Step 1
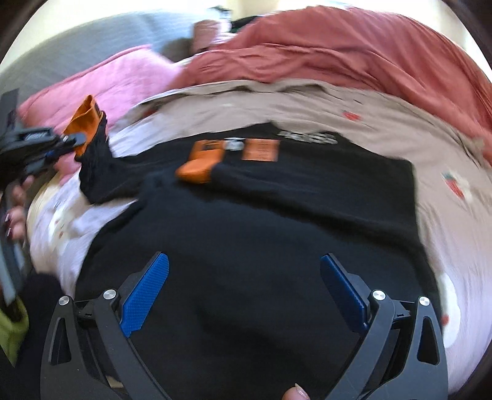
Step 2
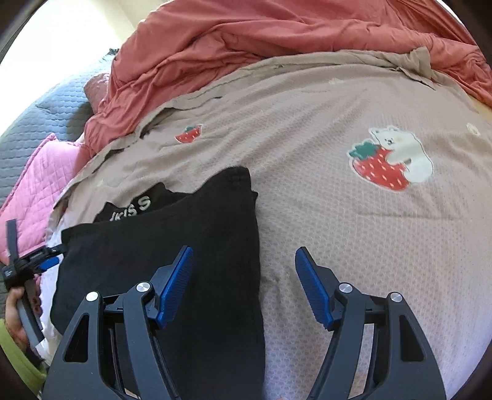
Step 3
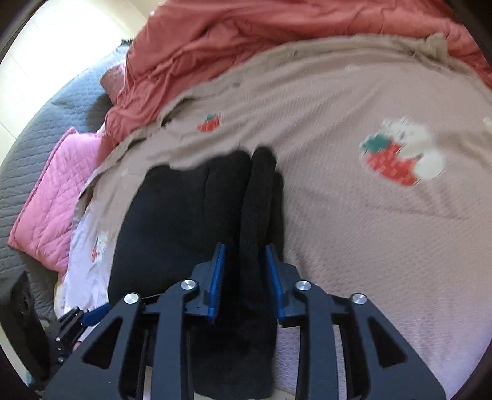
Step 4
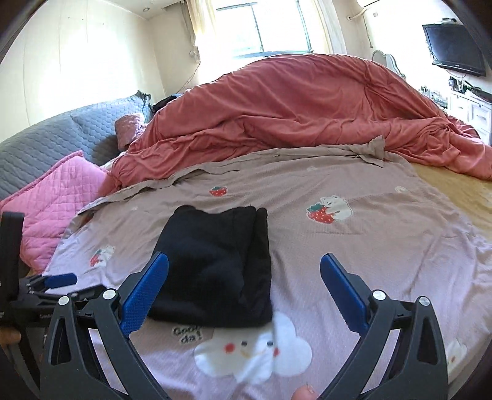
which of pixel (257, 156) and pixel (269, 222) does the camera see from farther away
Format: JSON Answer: {"value": "pixel (257, 156)"}
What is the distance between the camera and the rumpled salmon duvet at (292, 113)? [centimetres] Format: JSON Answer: {"value_cm": 63.3}
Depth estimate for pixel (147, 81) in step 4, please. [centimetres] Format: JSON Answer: {"value_cm": 197.3}
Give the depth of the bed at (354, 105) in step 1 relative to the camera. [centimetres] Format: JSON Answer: {"value_cm": 39.7}
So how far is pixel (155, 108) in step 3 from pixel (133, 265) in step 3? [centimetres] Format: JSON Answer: {"value_cm": 46.8}
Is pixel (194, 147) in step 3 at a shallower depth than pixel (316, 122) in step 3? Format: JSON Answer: {"value": false}
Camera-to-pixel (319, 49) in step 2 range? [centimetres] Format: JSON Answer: {"value_cm": 27.8}
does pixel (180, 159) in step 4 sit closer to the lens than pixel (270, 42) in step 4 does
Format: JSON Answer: {"value": true}
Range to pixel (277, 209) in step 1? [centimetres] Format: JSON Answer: {"value_cm": 20.8}
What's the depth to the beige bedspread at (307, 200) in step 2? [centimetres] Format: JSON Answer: {"value_cm": 15.8}
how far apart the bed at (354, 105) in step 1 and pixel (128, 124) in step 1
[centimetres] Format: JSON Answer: {"value_cm": 66.0}
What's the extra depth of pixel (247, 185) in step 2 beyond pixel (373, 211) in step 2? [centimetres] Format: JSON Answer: {"value_cm": 4.2}
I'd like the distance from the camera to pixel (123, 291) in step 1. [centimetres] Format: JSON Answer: {"value_cm": 6.7}
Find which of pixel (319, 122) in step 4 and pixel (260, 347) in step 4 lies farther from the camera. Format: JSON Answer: {"value": "pixel (319, 122) in step 4"}
